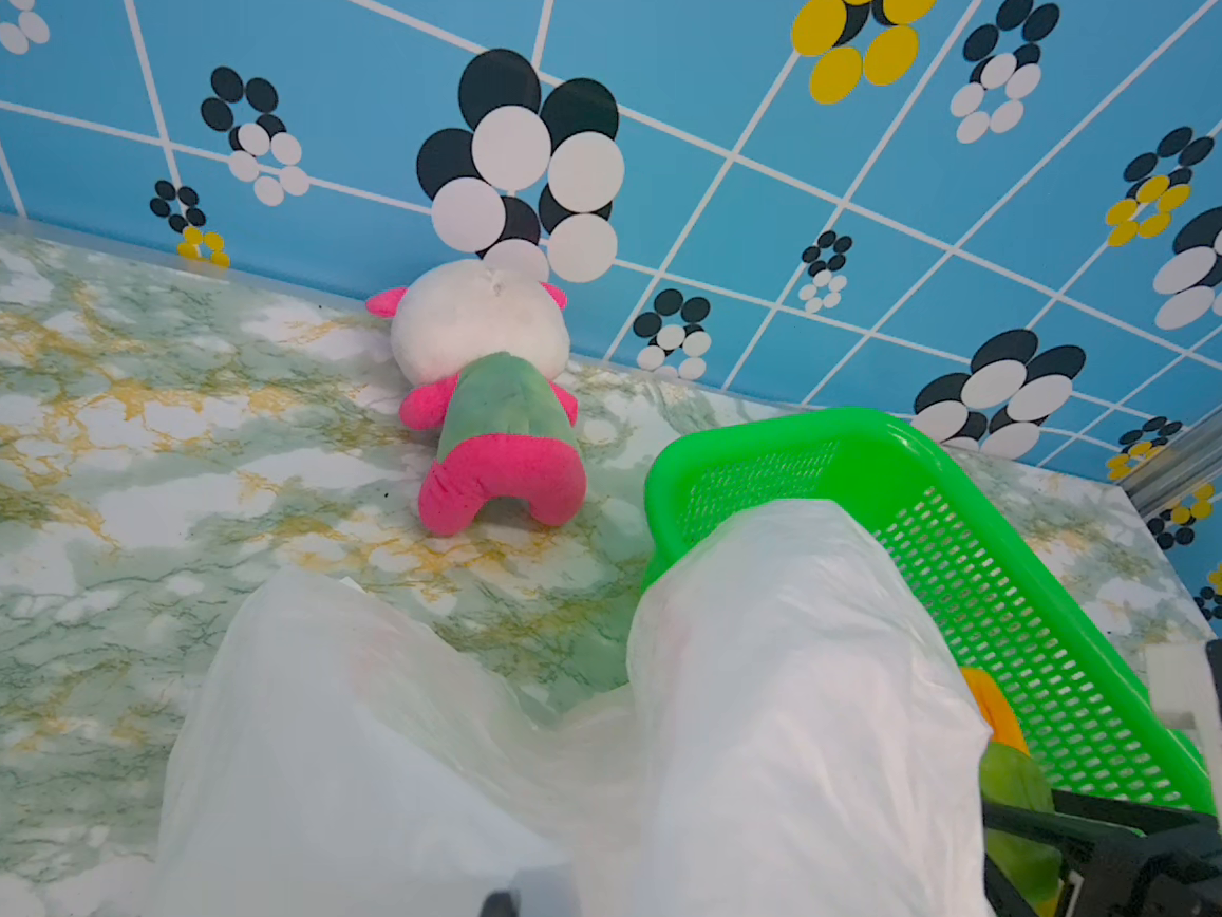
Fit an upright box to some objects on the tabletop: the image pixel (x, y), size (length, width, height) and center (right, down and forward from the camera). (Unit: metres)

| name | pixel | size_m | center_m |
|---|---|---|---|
| pink plush toy | [482, 345] | [0.161, 0.113, 0.084] | [-0.083, -0.027, 0.464] |

